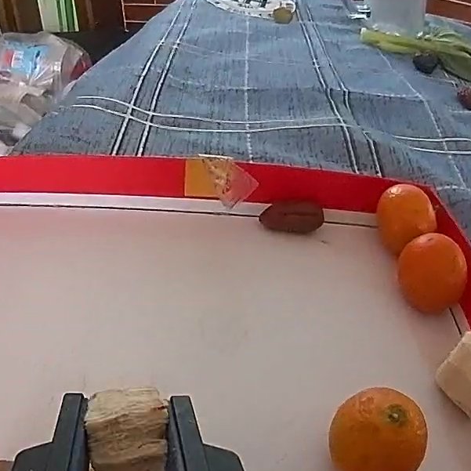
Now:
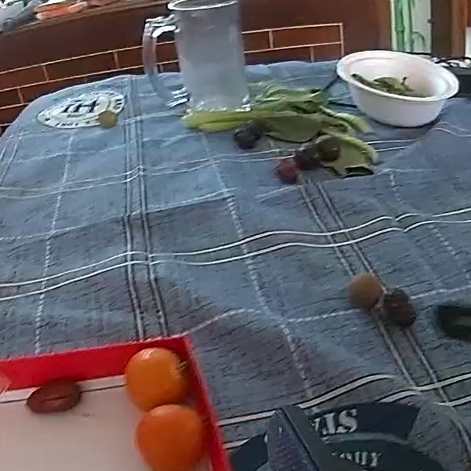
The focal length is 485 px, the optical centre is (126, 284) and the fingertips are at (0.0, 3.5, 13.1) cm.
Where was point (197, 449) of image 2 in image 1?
[461, 287]
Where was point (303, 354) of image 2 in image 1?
out of view
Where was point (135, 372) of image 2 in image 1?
[395, 202]
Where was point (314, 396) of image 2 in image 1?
out of view
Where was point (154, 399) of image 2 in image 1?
[418, 229]
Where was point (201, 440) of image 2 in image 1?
[466, 280]
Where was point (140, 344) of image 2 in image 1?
[392, 181]
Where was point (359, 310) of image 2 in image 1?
out of view
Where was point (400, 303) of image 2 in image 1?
out of view
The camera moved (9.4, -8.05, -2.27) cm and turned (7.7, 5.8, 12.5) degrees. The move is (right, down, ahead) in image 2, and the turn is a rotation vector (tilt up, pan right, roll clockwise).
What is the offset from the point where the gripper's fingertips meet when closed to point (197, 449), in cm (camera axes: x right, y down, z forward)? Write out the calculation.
In image 1: (461, 287)
Lens distortion: too large to triangulate
Depth by eye ≈ 20.9 cm
Right of the camera ≈ 3.2 cm
Down from the camera ≈ 7.5 cm
Offset = (right, down, depth) - fingertips = (3.2, 7.5, 20.9) - (0.0, 3.5, 13.1) = (3.2, 4.0, 7.8) cm
Between the fingers? no
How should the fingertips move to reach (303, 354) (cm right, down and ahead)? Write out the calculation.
In image 1: out of view, so can't triangulate
Depth by eye ≈ 25.1 cm
Right of the camera ≈ 9.7 cm
Down from the camera ≈ 3.8 cm
Offset = (right, down, depth) - fingertips = (9.7, 3.8, 25.1) - (0.0, 3.5, 13.1) = (9.7, 0.3, 12.0) cm
Between the fingers? no
